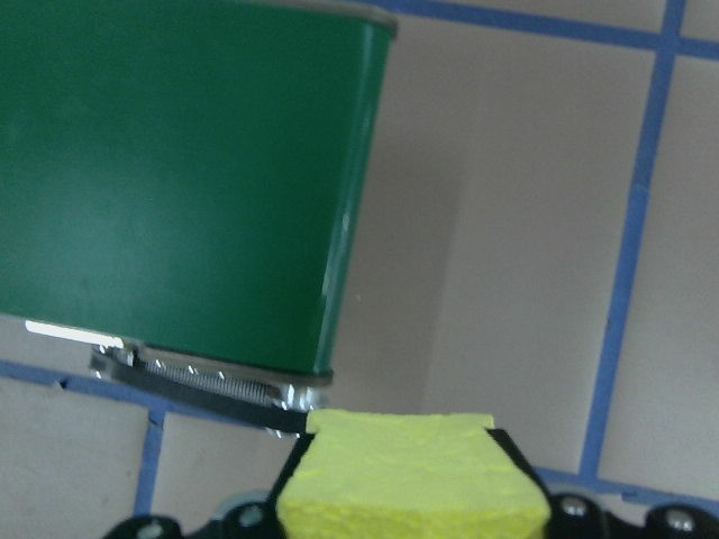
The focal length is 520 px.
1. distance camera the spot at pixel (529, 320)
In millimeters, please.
Estimated at 283 mm.
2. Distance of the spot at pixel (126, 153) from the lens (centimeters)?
23 cm from the camera.
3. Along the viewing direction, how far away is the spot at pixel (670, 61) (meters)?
I'd say 0.27 m.
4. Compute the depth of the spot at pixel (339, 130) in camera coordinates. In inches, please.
Its depth is about 9 in.
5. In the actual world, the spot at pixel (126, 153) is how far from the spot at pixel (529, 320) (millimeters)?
roughly 217 mm
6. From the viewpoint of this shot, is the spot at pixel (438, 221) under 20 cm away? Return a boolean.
False
